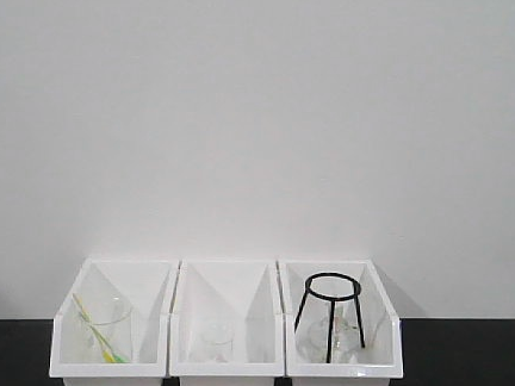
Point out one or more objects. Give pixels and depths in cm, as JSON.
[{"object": "black wire tripod stand", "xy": [351, 297], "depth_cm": 97.0}, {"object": "small clear glass beaker", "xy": [218, 340], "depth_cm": 93.1}, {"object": "clear glass flask", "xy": [346, 334], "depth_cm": 90.0}]
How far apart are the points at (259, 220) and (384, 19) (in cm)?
34.3
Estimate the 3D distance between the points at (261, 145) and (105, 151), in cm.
23.8
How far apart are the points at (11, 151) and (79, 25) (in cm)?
21.8
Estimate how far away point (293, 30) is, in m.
0.823
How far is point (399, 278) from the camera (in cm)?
97.9
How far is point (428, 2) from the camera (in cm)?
81.2
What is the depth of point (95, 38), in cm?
82.9
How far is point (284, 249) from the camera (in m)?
0.962
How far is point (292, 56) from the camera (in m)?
0.838
